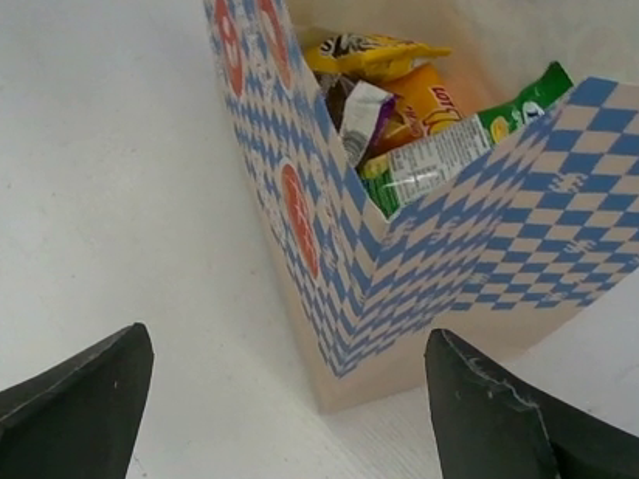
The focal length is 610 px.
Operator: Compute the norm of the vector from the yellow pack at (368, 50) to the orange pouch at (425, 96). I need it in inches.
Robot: It's about 2.0 inches.
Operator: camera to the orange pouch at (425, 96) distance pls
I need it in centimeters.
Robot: Roughly 41.8 centimeters.
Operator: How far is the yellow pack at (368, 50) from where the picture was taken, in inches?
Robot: It's roughly 16.1 inches from the lens.
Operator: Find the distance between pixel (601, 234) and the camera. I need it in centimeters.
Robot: Looks like 24.8 centimeters.
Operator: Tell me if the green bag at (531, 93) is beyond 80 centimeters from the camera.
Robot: no
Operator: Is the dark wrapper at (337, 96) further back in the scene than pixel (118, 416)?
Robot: yes
